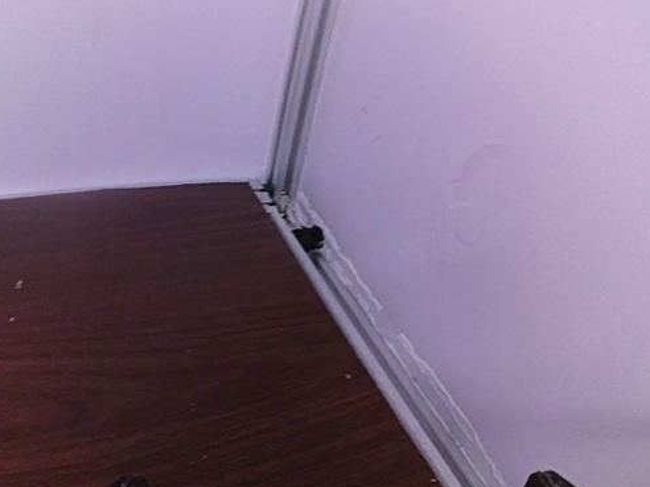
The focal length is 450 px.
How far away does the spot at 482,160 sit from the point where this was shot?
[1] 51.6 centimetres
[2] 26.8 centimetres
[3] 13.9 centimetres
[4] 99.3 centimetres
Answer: 2
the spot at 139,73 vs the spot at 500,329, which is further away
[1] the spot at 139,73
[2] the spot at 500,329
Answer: 1
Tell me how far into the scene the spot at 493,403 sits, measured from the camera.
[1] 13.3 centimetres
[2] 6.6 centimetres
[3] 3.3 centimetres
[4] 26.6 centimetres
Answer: 4
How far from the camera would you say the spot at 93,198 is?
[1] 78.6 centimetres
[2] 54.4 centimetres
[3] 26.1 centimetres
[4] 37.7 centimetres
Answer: 4
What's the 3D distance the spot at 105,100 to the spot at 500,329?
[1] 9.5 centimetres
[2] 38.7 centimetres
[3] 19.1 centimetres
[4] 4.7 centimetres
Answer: 2
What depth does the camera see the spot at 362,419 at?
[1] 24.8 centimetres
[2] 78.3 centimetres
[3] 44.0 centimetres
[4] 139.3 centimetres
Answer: 1
